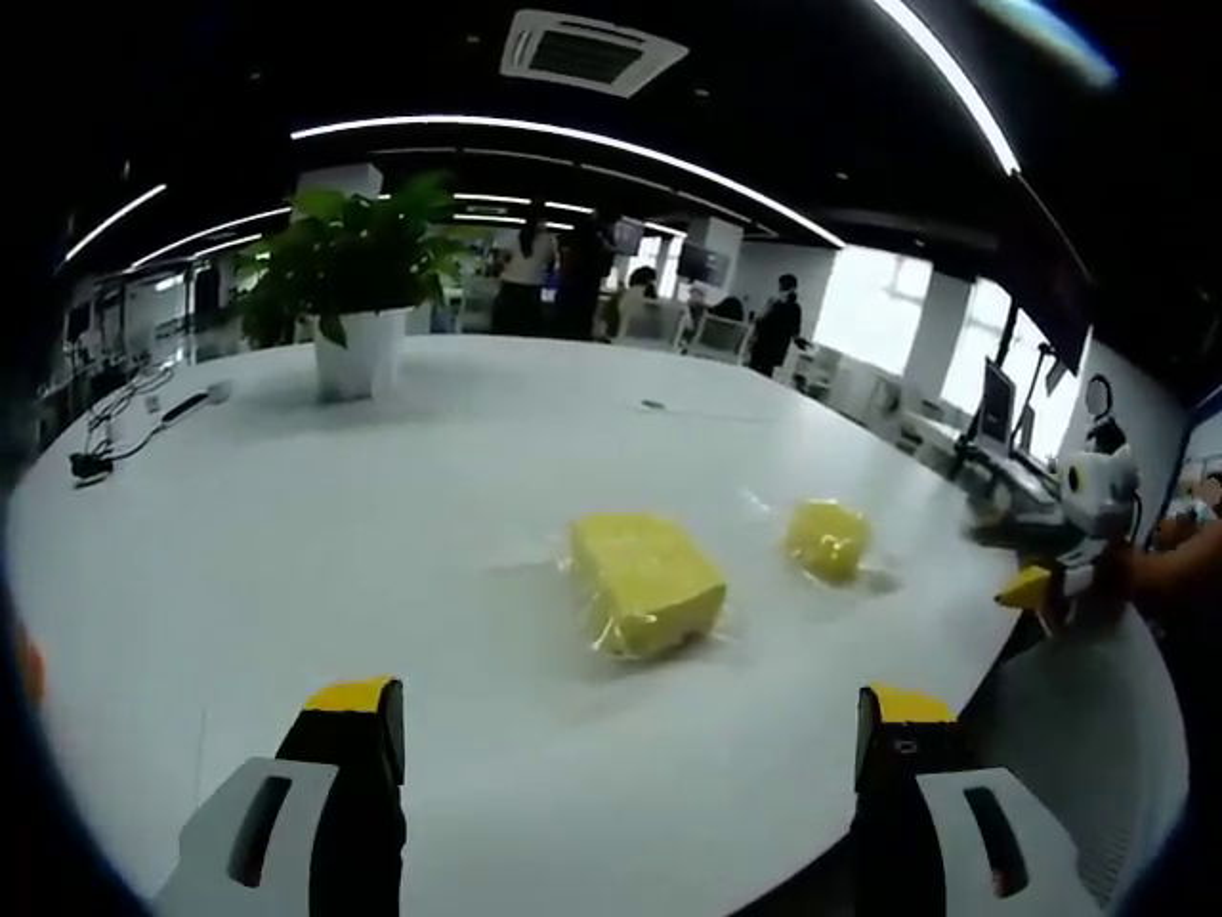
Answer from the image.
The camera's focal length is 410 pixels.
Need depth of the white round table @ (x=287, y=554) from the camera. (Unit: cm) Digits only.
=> 20.9
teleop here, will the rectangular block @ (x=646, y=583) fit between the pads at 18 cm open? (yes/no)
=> yes
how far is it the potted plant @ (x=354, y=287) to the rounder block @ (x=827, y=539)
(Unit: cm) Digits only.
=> 60.5
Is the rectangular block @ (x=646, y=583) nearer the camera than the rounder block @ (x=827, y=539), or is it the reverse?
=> rectangular block
